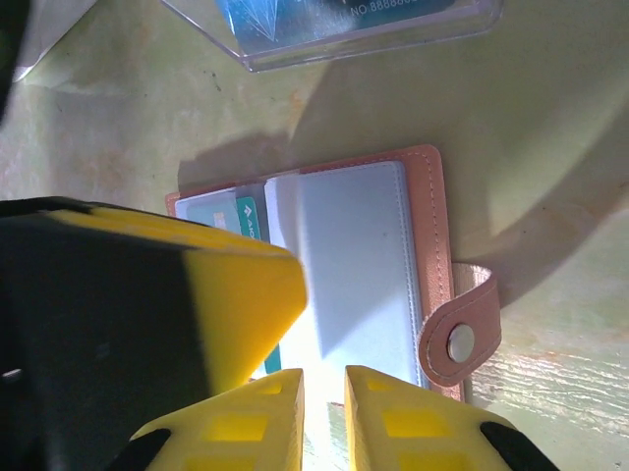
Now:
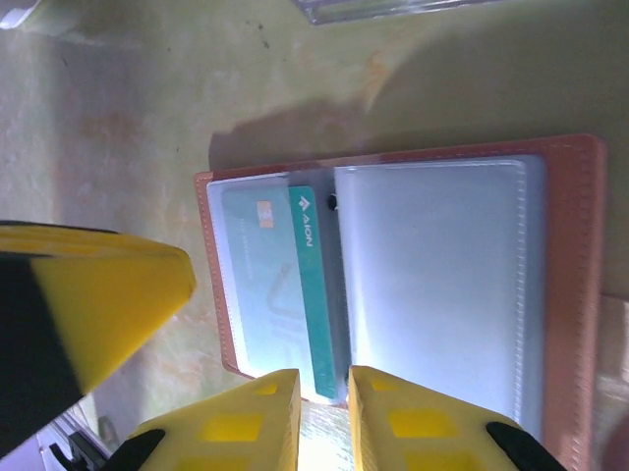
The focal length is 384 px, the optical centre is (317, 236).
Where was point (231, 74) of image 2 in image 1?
[193, 112]
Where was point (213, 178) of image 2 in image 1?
[180, 197]
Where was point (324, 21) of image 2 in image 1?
[258, 69]
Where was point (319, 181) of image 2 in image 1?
[260, 192]
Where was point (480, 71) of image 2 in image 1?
[364, 101]
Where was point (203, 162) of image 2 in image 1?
[174, 185]
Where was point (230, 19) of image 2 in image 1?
[191, 69]
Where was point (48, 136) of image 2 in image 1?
[43, 174]
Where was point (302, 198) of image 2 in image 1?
[246, 207]
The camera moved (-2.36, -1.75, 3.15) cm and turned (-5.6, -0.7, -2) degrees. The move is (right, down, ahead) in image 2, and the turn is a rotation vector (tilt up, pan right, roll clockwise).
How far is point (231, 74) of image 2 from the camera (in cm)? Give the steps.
Same point in image 1: (193, 112)
Lens distortion: small
Corrected for the turn = (193, 112) rotated by (5.6, 0.7, 2) degrees = (199, 65)
Parallax in x = 199 - 231 = -32 px
Pixels from centre = 199 - 317 = -118 px
Depth = (focal length × move right - pixels from centre × move ahead) / parallax = (384 × (-2.36) - (-118) × 3.15) / (-32) = (-906.24 - (-371.7)) / (-32) = -534.54 / (-32) = 16.7 cm
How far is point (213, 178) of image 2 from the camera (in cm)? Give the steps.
Same point in image 1: (180, 197)
Lens distortion: small
Corrected for the turn = (180, 197) rotated by (5.6, 0.7, 2) degrees = (185, 154)
Parallax in x = 185 - 213 = -28 px
Pixels from centre = 185 - 317 = -132 px
Depth = (focal length × move right - pixels from centre × move ahead) / parallax = (384 × (-2.36) - (-132) × 3.15) / (-28) = (-906.24 - (-415.8)) / (-28) = -490.44 / (-28) = 17.5 cm
